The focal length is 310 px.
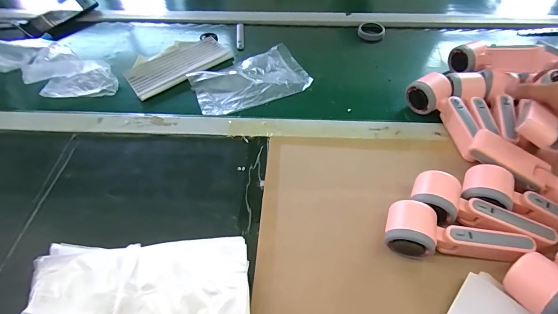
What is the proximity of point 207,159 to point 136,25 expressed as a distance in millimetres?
433

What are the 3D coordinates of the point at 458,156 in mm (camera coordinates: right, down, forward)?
(281, -2, 472)

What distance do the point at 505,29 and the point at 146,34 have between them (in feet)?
2.61

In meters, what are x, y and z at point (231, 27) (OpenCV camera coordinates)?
(-0.105, -0.292, 0.706)

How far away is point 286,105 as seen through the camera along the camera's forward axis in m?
0.57

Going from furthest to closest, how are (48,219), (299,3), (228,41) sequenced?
(299,3), (228,41), (48,219)

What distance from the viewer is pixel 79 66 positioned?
1.995 ft

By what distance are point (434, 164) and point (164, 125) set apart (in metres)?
0.45

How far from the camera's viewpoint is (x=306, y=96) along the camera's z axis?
1.893ft

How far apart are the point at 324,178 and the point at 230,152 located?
0.16m

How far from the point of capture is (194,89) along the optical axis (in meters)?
0.60

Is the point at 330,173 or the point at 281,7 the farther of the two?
the point at 281,7

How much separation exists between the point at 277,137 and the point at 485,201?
30.9 cm

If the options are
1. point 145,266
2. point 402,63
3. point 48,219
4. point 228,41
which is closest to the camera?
point 145,266

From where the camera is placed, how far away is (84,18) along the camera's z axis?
736mm

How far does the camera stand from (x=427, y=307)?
0.35 meters

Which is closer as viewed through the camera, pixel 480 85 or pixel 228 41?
pixel 480 85

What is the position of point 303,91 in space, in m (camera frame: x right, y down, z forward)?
(0.046, -0.123, 0.583)

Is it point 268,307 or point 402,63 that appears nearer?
point 268,307

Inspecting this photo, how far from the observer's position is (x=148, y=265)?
35.0cm

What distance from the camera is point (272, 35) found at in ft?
2.25

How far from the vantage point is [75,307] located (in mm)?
319

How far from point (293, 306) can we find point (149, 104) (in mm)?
445
